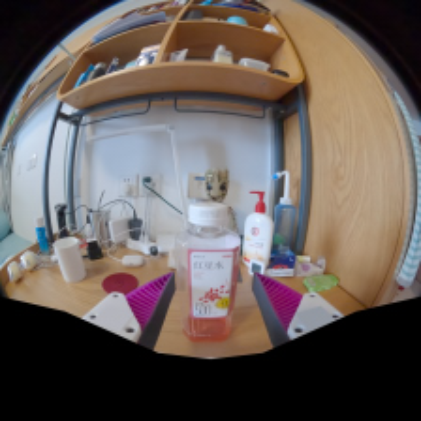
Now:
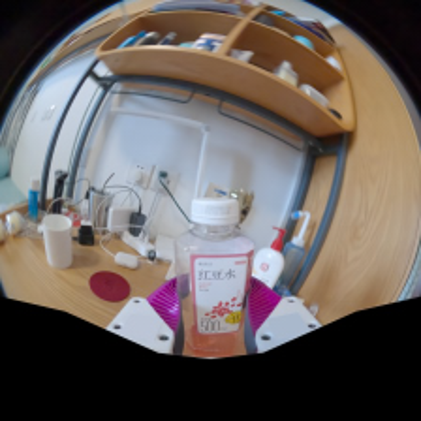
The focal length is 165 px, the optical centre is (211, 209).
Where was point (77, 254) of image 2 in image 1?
[90, 268]
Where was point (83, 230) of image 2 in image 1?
[90, 246]
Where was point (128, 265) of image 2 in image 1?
[134, 264]
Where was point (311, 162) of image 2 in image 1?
[279, 125]
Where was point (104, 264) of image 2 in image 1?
[113, 268]
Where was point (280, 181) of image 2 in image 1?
[256, 152]
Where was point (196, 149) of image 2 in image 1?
[169, 148]
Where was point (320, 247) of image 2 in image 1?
[309, 200]
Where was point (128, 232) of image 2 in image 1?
[130, 238]
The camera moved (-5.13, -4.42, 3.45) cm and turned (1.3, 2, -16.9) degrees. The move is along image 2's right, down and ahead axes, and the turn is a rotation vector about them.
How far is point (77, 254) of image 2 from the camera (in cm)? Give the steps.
Match in image 1: (90, 268)
Lens distortion: too large to triangulate
Depth ≈ 27.0 cm
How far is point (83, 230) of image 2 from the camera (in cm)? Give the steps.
Match in image 1: (90, 246)
Lens distortion: too large to triangulate
Depth ≈ 31.2 cm
